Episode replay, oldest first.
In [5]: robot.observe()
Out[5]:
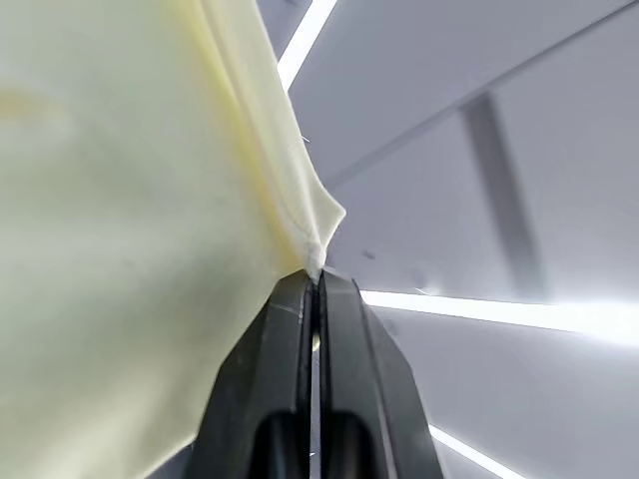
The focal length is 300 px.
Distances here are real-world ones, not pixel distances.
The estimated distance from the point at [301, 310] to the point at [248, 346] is 0.6 inches.
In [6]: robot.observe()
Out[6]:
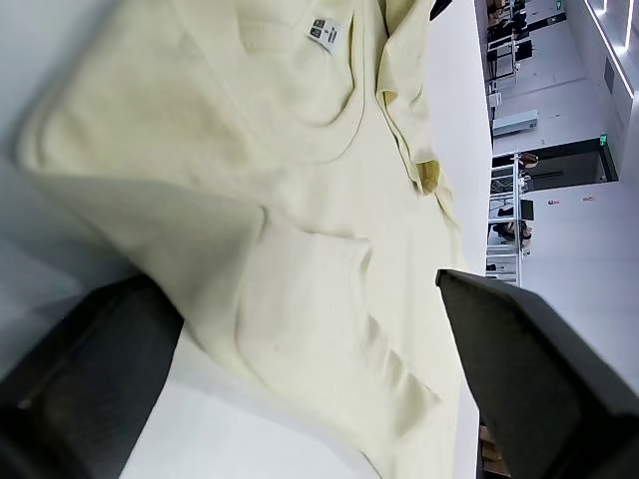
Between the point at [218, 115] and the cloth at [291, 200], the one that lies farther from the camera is the cloth at [291, 200].
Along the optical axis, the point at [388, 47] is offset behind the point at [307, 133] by 2.6 inches.
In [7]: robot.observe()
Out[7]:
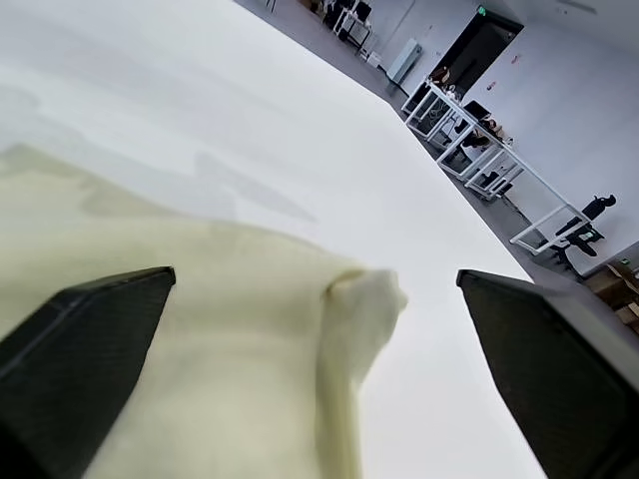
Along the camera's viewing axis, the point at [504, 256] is 17.6 inches out.
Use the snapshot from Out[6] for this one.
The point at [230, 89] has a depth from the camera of 3.8 inches.
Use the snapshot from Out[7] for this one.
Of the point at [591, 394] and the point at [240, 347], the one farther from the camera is the point at [240, 347].
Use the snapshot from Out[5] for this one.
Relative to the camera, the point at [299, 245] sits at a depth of 3.5 inches.
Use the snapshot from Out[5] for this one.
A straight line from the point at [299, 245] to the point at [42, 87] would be 4.9 inches long.
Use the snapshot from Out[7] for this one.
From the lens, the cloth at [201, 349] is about 4.3 inches away.
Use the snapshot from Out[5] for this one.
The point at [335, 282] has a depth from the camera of 3.2 inches.
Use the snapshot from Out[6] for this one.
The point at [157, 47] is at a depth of 3.0 inches.
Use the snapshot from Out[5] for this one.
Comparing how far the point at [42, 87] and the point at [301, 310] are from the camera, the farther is the point at [42, 87].
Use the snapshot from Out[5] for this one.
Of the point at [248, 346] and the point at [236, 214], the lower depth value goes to the point at [248, 346].
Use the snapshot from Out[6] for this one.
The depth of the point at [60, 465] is 2.0 inches.
